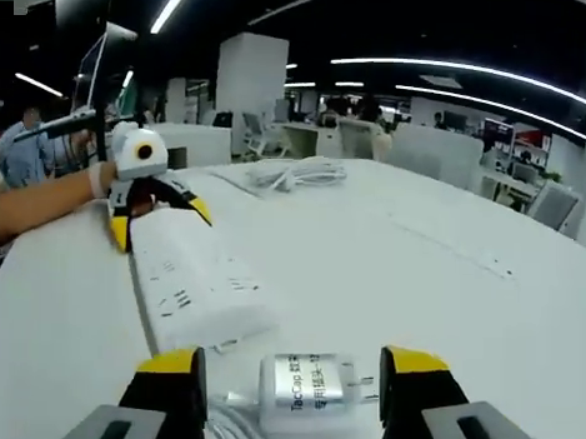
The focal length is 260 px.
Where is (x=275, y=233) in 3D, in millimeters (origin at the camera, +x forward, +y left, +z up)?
(343, 23, -18)

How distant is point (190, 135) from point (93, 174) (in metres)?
1.822

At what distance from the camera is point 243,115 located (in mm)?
4363

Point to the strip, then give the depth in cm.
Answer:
(194, 279), 17.8 cm

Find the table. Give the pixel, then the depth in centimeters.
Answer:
[456, 314], 20.7 centimeters

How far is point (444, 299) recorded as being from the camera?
22.9 centimetres

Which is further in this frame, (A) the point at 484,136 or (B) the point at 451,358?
(A) the point at 484,136

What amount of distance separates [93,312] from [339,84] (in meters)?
6.003

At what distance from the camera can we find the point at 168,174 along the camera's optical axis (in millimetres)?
372

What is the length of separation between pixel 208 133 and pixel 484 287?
221.2cm

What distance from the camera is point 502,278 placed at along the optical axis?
0.270 metres

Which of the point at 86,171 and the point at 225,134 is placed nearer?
the point at 86,171

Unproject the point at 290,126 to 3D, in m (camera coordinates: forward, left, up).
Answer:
(3.549, 0.035, 1.298)

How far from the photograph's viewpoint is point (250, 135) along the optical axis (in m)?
3.922

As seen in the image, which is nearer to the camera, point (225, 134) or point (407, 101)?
point (225, 134)

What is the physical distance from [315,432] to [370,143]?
2.020 metres

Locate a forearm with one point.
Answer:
(38,208)

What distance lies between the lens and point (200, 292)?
167 mm

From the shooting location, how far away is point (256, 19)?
3.700m

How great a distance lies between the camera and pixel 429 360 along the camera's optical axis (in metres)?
0.082
